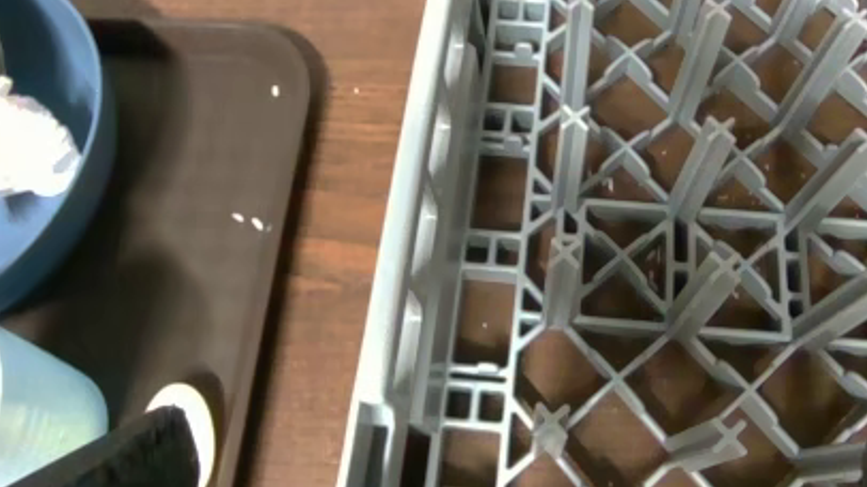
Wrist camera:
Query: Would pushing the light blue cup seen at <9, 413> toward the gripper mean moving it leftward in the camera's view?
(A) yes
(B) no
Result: B
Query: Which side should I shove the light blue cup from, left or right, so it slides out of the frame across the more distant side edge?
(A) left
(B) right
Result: A
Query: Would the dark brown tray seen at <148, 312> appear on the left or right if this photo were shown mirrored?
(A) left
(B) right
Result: B
